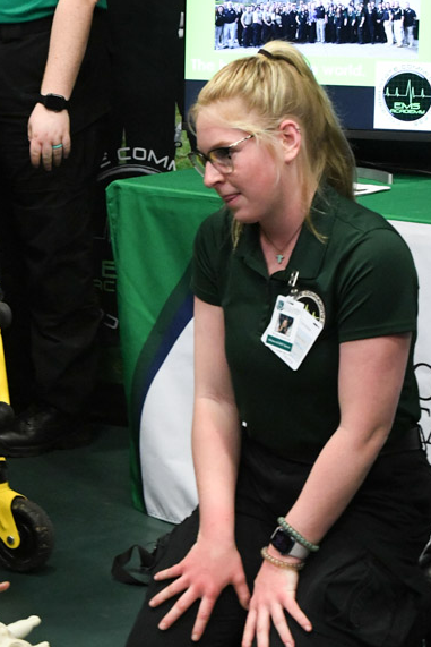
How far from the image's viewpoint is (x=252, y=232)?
237 centimetres

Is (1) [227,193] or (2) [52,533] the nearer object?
(1) [227,193]

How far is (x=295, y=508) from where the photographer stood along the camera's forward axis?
2252 millimetres

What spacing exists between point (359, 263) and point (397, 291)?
0.25ft

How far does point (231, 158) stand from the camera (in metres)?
2.19

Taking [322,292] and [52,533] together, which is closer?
[322,292]

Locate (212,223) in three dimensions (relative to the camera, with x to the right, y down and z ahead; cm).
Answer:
(-1, -18, 246)

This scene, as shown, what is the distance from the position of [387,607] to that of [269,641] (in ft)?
0.66

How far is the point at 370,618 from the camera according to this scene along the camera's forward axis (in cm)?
224

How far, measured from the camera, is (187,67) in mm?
3228

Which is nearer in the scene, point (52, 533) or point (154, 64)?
point (52, 533)

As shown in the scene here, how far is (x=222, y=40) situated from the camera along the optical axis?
3.18 m

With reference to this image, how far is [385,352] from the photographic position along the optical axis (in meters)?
2.18

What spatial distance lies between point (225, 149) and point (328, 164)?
22 cm

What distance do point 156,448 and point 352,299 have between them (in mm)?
1112

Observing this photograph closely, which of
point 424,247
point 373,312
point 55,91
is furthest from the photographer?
point 55,91

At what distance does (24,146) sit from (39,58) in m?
0.23

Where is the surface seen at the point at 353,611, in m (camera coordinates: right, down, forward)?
(0.22, 0.46, 2.22)

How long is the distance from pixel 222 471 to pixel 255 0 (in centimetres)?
124

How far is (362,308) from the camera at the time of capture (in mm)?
2176

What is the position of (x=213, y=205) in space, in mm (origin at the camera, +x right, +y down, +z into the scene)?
(-5, -258, 3042)

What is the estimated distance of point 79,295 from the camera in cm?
371

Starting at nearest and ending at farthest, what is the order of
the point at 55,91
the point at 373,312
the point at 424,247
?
the point at 373,312 → the point at 424,247 → the point at 55,91
